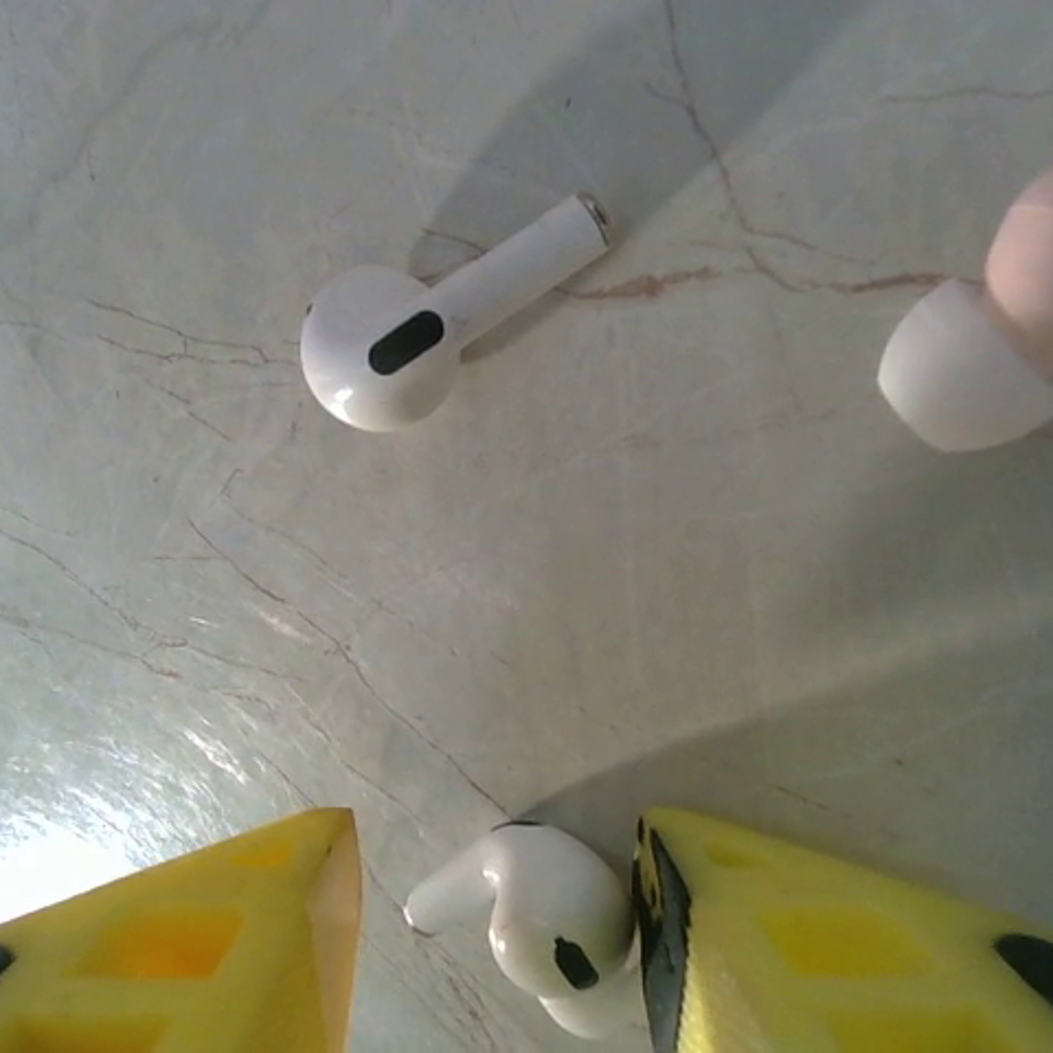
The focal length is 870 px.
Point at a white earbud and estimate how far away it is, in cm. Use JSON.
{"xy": [564, 922], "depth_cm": 9.1}
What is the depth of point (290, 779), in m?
0.12
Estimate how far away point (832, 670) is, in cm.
7.9
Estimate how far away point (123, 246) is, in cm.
10.9
